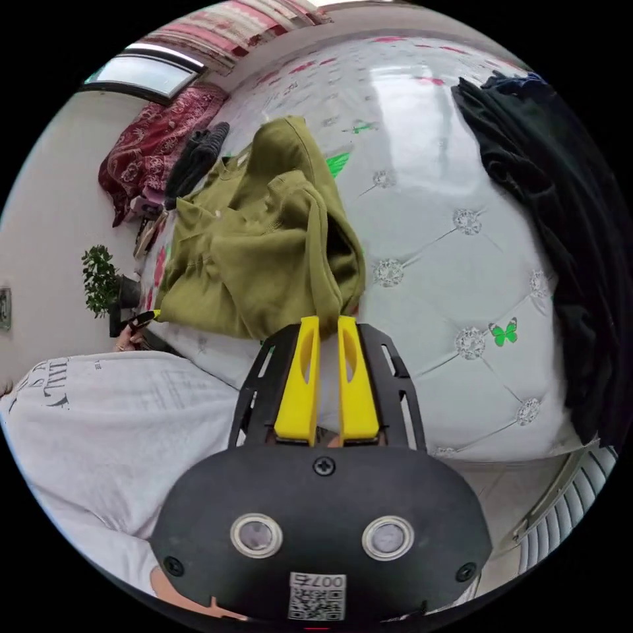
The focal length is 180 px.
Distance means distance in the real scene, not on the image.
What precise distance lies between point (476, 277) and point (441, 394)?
14.8 centimetres

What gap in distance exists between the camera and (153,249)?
36.90 inches

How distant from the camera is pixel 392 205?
0.220 m

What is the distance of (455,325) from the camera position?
18.0 cm

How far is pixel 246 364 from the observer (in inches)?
14.12

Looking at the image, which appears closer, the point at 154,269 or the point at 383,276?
the point at 383,276

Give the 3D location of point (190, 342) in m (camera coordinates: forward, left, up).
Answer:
(0.485, 0.372, -0.062)

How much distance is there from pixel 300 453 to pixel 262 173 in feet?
1.577

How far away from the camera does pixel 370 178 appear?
0.235 metres

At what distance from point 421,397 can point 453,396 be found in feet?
0.138

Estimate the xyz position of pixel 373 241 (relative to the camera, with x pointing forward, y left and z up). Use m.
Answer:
(0.233, -0.082, 0.110)

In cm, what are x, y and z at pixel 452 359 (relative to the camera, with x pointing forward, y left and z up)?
(18.0, -16.2, -4.4)

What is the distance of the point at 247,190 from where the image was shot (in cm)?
35.6

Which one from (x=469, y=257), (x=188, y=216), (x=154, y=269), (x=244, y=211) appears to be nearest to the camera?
(x=469, y=257)

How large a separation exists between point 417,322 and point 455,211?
16.4 cm

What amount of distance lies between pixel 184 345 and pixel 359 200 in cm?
61.8

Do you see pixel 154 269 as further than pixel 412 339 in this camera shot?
Yes

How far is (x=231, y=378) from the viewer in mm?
383

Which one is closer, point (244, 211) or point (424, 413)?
point (424, 413)

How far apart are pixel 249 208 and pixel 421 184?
1.141 ft

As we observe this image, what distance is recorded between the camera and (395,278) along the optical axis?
0.715ft

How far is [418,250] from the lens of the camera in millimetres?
204

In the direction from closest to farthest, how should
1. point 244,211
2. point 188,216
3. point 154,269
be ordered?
point 244,211 < point 188,216 < point 154,269
